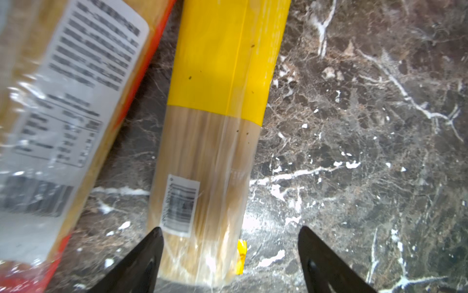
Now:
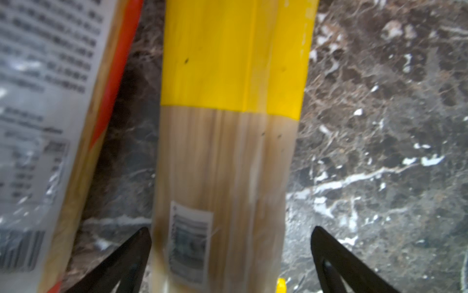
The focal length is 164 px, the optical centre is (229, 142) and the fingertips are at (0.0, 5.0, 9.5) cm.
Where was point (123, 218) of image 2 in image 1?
[125, 189]
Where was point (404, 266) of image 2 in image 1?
[333, 241]
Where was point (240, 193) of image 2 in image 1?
[219, 169]
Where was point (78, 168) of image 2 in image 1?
[102, 143]
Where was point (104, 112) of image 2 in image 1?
[126, 106]
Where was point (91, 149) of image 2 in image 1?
[113, 131]
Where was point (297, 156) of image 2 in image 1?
[261, 153]
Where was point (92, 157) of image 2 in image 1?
[112, 137]
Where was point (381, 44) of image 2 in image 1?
[321, 81]
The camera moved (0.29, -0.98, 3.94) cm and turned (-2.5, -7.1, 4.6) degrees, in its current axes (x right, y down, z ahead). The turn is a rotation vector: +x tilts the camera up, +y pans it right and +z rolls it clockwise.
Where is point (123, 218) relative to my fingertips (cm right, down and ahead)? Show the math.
In image 1: (125, 189)
Lens distortion: small
Without the rotation = (125, 189) rotated by (2.5, 7.1, -4.6) degrees = (156, 185)
Shift in x = 156 - 123 = 33 px
Pixels from centre = 156 - 229 = -73 px
Depth = (focal length × move right - pixels from centre × move ahead) / shift = (164 × 0.29 - (-73) × 3.94) / 33 = (47.56 - (-287.62)) / 33 = 335.18 / 33 = 10.2 cm
Right of the camera ≈ -6.6 cm
Down from the camera ≈ 4.4 cm
From the fingertips = (right, down, depth) - fingertips = (-6.6, 4.4, 10.2) - (0.0, 5.0, 9.5) = (-6.6, -0.6, 0.7) cm
Would closing now pinch that exact spot? no
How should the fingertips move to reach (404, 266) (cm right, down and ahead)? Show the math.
In image 1: (333, 241)
Lens distortion: small
Without the rotation = (333, 241) rotated by (2.5, 7.1, -4.6) degrees = (369, 230)
Shift in y = 230 - 266 = -36 px
Pixels from centre = 230 - 142 = 88 px
Depth = (focal length × move down - pixels from centre × move ahead) / shift = (164 × (-0.98) - 88 × 3.94) / (-36) = (-160.72 - 346.72) / (-36) = -507.44 / (-36) = 14.1 cm
Right of the camera ≈ 15.0 cm
Down from the camera ≈ 10.0 cm
From the fingertips = (right, down, depth) - fingertips = (15.0, 10.0, 14.1) - (0.0, 5.0, 9.5) = (15.0, 5.0, 4.6) cm
Would closing now pinch that exact spot? no
